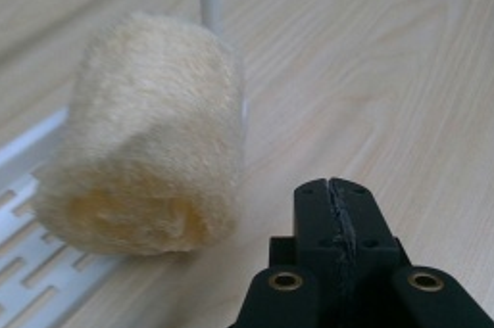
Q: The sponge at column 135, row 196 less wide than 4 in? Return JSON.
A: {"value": true}
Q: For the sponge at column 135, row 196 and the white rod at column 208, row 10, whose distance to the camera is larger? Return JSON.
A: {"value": "white rod"}
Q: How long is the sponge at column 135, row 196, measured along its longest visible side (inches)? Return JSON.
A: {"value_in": 3.3}
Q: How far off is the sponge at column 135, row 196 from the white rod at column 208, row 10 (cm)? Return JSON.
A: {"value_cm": 8.5}
